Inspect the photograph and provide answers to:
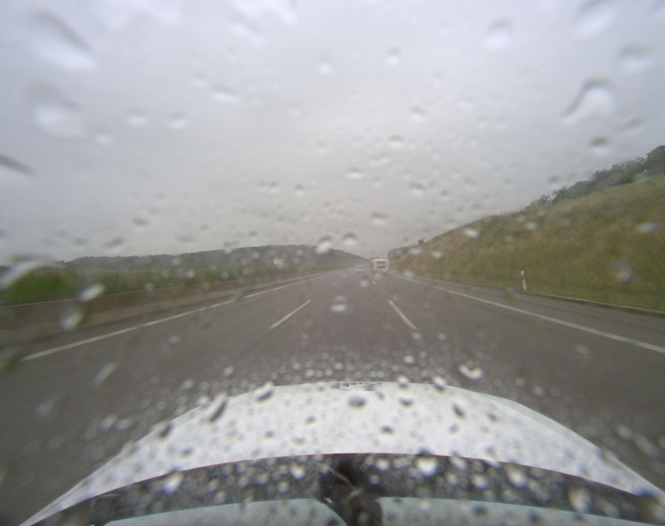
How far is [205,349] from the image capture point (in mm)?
6096

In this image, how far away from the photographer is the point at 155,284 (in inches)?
494

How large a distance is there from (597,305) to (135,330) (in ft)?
48.6

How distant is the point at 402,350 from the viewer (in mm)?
5515

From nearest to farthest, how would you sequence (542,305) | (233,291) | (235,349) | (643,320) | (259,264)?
(235,349)
(643,320)
(542,305)
(233,291)
(259,264)

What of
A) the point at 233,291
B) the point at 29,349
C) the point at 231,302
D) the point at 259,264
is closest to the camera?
the point at 29,349

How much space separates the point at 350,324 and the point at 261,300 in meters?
7.53

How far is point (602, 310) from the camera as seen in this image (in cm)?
905

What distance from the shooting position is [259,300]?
14540 mm

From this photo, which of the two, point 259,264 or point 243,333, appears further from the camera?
point 259,264

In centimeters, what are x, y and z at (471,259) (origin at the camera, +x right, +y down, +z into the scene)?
(1706, -42, 3697)

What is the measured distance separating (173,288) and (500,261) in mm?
26658

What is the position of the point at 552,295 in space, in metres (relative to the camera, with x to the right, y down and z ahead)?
(9.84, 1.42, 13.24)

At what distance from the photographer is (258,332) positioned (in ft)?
24.0

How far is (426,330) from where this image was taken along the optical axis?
7.14m

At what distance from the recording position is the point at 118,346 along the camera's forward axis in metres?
6.69

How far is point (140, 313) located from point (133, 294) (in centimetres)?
64

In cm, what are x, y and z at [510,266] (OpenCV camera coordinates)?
(1462, 33, 2462)

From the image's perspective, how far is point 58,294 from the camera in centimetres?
889

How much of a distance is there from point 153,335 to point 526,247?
2827cm

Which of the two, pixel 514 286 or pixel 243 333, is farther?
pixel 514 286

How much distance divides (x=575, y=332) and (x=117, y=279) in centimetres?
1287

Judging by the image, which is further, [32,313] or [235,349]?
[32,313]
